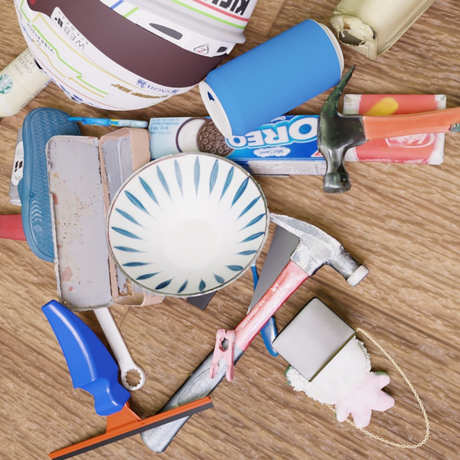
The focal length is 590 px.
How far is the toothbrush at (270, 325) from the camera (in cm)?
69.3
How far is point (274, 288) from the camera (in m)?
0.660
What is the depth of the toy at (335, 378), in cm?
64.3
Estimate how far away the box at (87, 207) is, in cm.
70.5
